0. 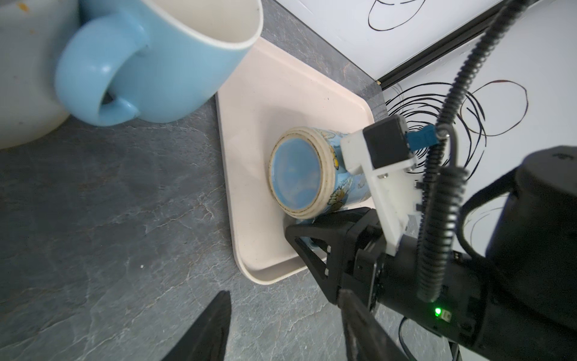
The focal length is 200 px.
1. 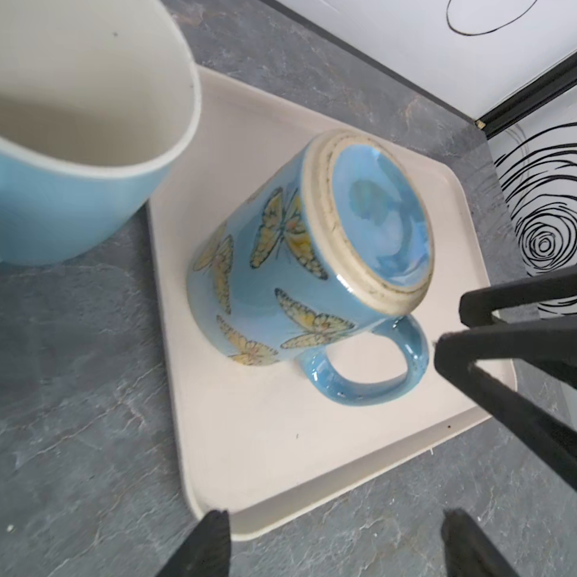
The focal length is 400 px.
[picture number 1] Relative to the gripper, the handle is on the right.
